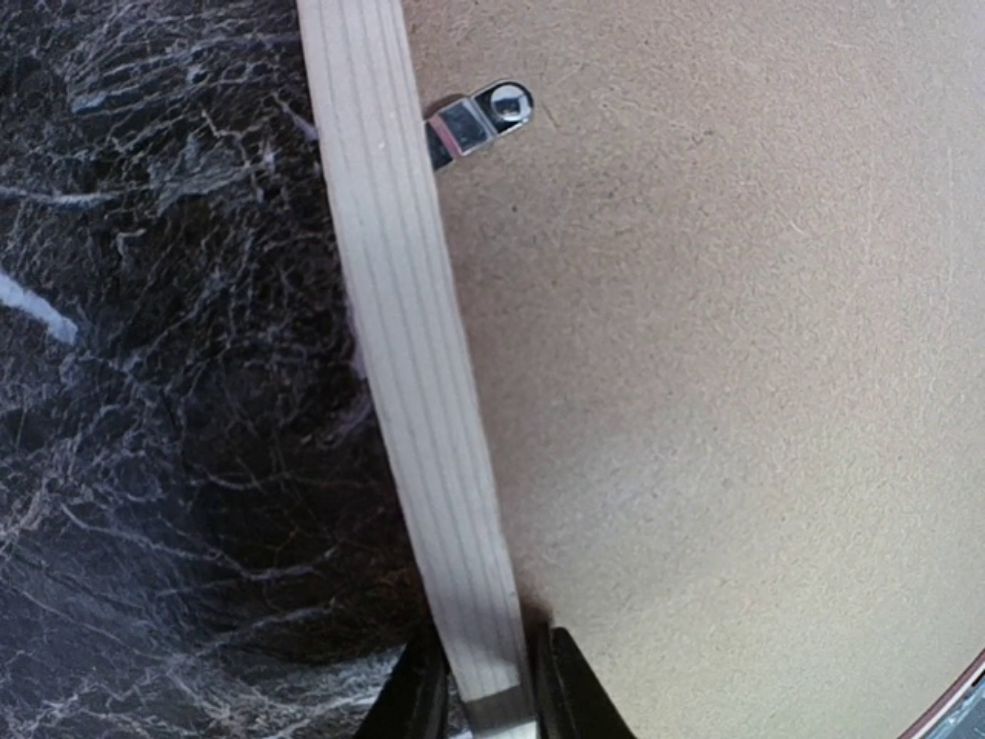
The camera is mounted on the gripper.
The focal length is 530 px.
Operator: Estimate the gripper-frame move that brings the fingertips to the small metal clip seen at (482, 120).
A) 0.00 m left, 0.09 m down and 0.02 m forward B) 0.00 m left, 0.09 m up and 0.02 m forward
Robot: B
